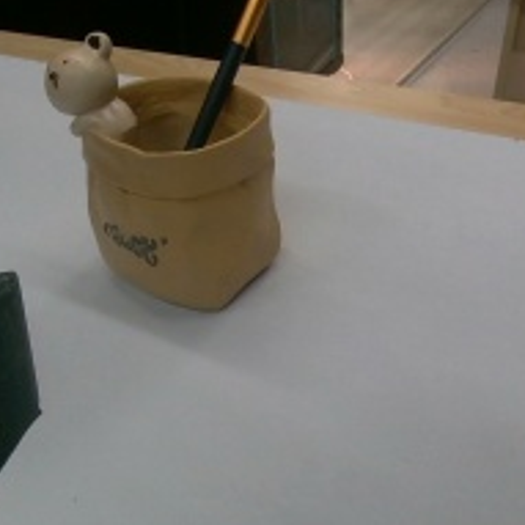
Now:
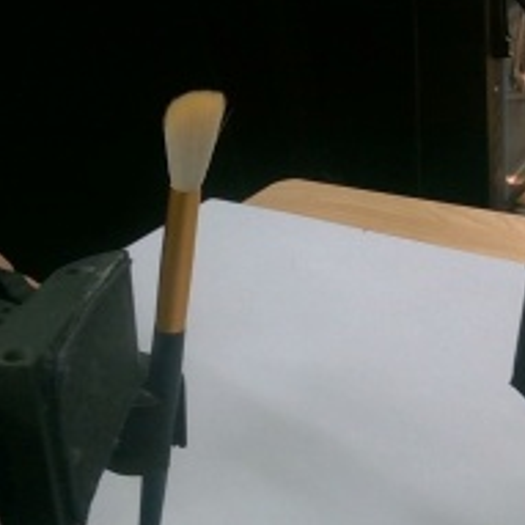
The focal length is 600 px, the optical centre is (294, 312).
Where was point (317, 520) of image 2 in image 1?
out of view
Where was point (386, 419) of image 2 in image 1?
[1, 190]
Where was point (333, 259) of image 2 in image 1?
[1, 84]
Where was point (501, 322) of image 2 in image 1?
hidden
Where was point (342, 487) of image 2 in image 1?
out of view
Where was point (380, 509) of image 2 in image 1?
out of view
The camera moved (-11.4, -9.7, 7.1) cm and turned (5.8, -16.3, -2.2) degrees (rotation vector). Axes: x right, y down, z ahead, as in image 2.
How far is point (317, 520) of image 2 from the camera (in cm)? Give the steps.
Same point in image 1: out of view, so can't triangulate
Depth by eye ≈ 28.0 cm
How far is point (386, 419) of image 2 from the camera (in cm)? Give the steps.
Same point in image 1: (1, 190)
Lens distortion: small
Without the rotation = (1, 190) rotated by (-5.8, 16.3, 2.2) degrees = (197, 253)
Disparity in x = 197 - 386 = -189 px
Pixels from centre = 197 - 294 = -97 px
Depth = (focal length * move right - pixels from centre * move ahead) / disparity = (600 * (-11.4) - (-97) * 7.1) / (-189) = (-6840 - (-688.7)) / (-189) = -6151.3 / (-189) = 32.5 cm
